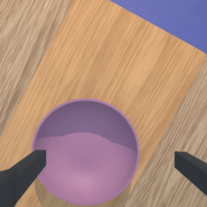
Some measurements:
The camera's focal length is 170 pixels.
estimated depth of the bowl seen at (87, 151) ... 27.1 cm.
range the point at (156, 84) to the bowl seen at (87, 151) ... 15.0 cm.
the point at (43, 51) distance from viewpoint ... 26.9 cm.
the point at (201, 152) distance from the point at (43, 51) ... 29.9 cm.
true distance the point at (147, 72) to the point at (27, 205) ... 28.7 cm.
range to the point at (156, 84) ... 27.7 cm.
